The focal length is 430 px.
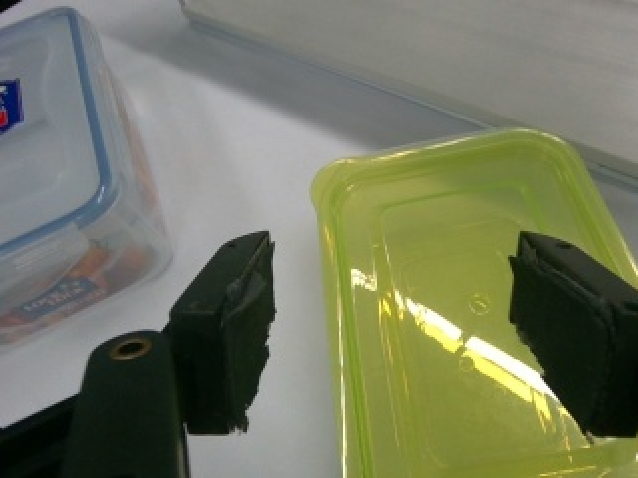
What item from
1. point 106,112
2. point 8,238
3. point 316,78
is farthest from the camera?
point 316,78

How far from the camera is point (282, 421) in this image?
0.19 meters

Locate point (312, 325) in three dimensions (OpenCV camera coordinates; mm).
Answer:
(-3, 43, 214)

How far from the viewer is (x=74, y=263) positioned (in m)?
0.21

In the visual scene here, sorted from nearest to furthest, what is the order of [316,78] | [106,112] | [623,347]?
[623,347] → [106,112] → [316,78]

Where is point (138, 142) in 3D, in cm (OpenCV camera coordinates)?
(-11.5, -6.2, 29.0)

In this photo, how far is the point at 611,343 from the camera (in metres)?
0.07

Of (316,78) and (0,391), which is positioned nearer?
(0,391)

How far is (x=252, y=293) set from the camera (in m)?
0.08

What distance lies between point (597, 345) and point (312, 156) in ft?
0.73

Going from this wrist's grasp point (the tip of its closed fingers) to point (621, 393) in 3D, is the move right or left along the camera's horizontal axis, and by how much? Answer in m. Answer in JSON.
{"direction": "right", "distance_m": 0.031}

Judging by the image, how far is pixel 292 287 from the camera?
0.23 metres

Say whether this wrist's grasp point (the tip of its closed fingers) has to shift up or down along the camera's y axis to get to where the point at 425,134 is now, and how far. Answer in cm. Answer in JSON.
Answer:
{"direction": "up", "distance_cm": 7.0}

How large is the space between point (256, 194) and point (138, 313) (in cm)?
9.3

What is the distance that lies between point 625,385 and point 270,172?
0.756 feet

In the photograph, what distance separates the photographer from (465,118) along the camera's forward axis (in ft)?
0.83

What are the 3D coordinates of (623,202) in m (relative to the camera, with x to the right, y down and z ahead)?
(0.155, -0.019, 0.208)

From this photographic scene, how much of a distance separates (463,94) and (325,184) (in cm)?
12.0

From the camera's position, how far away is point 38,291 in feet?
0.70

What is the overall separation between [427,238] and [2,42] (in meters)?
0.28

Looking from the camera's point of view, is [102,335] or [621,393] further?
[102,335]

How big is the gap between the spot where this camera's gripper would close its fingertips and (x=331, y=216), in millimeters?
73

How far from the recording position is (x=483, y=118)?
0.24 m

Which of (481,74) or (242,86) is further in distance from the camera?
(242,86)

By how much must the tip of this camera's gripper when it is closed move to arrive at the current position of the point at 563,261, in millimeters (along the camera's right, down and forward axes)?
(29, -2, -31)

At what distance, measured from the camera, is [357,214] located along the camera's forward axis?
0.18m

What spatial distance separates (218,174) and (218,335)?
0.739ft
